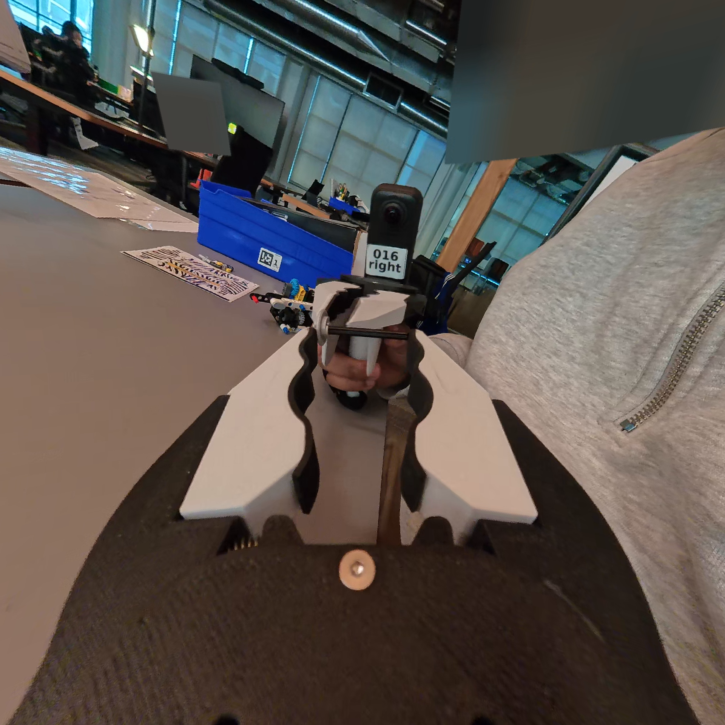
[INFO] range to the metal zip at (x=674, y=376): 0.146 metres.
[INFO] far object the light grey sweatshirt at (x=612, y=333) vs the spot at (x=719, y=579): The light grey sweatshirt at (x=612, y=333).
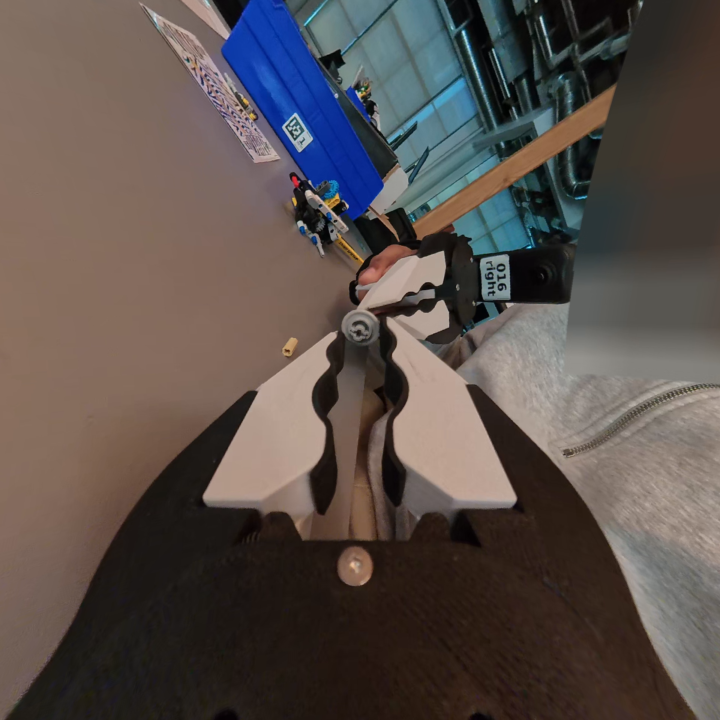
[INFO] range to the blue bin at (x=300, y=101): 0.443 metres.
[INFO] far object the spot at (x=566, y=28) vs the grey table at (x=117, y=272): The spot at (x=566, y=28).
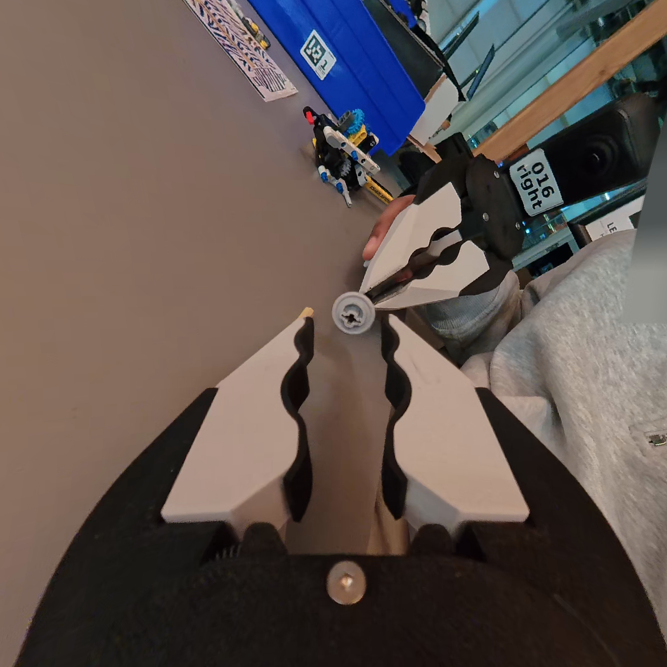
[INFO] range to the grey wheel at (x=353, y=313): 0.147 metres.
[INFO] far object the spot at (x=184, y=269) vs the spot at (x=160, y=514): The spot at (x=184, y=269).
